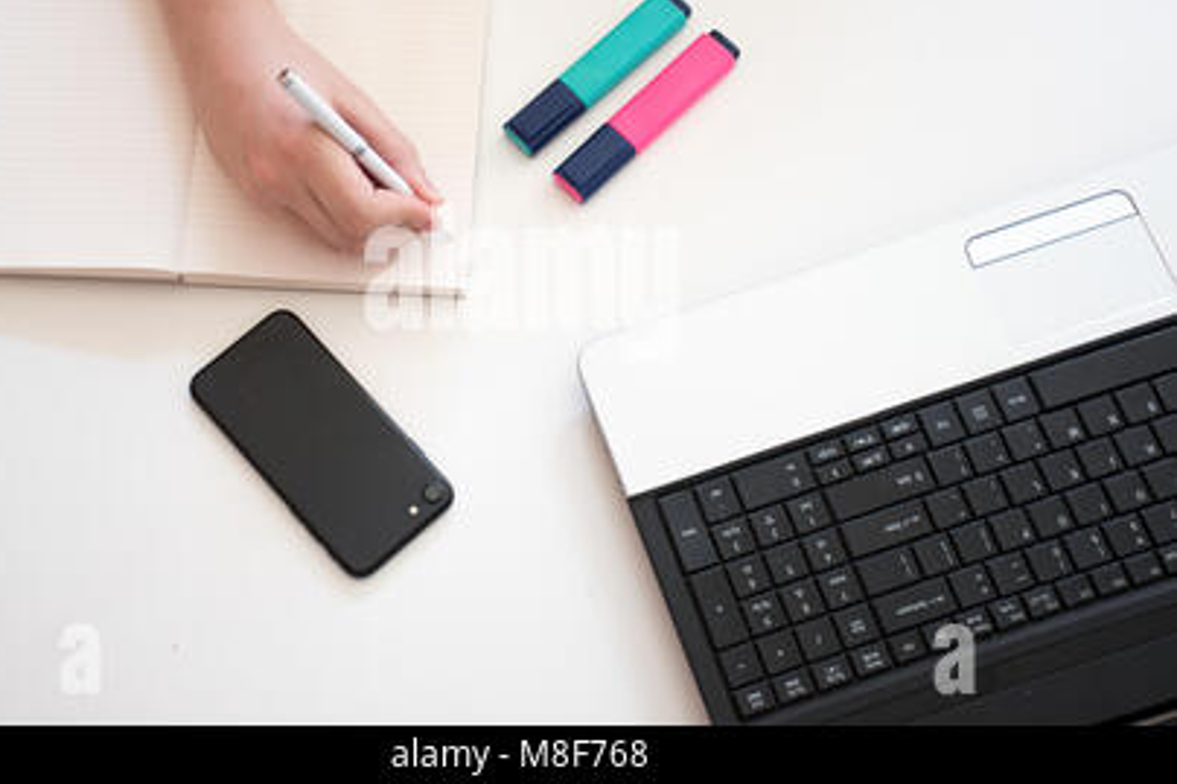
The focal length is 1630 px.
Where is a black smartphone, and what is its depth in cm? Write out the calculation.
Location: (321, 444)
Edge pixels: (231, 345), (409, 540)
Apparent size = √((409 - 231)² + (540 - 345)²) = 264 px
True size ≈ 13.4 cm
Distance from the camera = focal length × true size / apparent size = 1630 × 13.4 / 264 = 82.7 cm
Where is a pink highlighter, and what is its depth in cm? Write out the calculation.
Location: (648, 115)
Edge pixels: (560, 187), (729, 42)
Apparent size = √((729 - 560)² + (187 - 42)²) = 223 px
True size ≈ 12.0 cm
Distance from the camera = focal length × true size / apparent size = 1630 × 12.0 / 223 = 87.7 cm
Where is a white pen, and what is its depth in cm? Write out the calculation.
Location: (342, 132)
Edge pixels: (281, 71), (412, 193)
Apparent size = √((412 - 281)² + (193 - 71)²) = 179 px
True size ≈ 9.1 cm
Distance from the camera = focal length × true size / apparent size = 1630 × 9.1 / 179 = 82.9 cm
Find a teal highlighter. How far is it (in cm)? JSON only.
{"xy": [598, 71], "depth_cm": 88.5}
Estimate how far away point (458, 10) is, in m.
0.899
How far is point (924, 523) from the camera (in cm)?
79.1
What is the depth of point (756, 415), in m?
0.814
